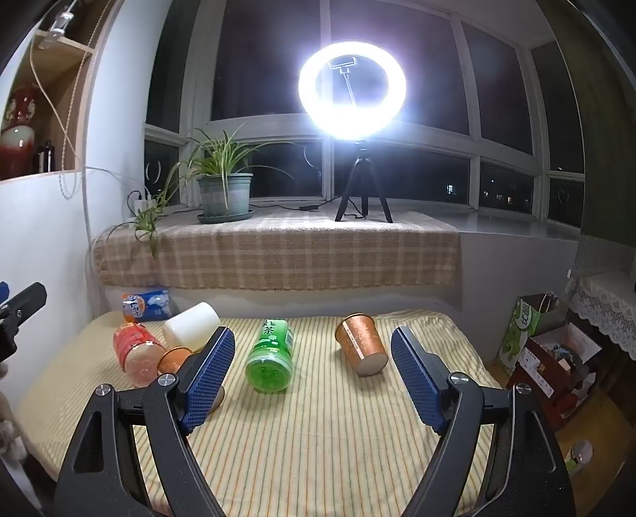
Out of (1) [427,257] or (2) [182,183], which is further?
(2) [182,183]

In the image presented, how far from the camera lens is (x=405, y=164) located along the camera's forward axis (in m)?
1.17

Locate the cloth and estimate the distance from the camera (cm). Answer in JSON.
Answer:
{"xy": [318, 438], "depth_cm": 23.4}

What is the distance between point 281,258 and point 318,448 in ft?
1.14

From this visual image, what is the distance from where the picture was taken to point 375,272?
49.6cm

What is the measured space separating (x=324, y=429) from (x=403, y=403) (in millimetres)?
111

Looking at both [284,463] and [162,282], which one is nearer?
[284,463]

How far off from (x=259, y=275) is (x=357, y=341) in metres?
0.24

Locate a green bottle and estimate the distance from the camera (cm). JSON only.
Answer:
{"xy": [270, 358], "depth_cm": 29.2}

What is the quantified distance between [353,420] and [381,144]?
4.026ft

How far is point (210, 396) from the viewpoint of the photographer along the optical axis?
0.261 feet

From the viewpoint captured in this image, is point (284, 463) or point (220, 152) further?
point (220, 152)

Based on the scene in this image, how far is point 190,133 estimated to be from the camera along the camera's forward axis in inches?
39.58

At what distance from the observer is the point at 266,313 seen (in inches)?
20.38

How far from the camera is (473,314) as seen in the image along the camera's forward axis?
556mm

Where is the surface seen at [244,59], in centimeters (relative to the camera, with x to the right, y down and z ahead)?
(-37.4, -110.4, 93.4)

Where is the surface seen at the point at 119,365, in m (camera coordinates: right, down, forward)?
(-0.347, 0.181, 0.305)

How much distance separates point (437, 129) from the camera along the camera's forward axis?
42.54 inches

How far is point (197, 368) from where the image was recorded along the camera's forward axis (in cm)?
7.9
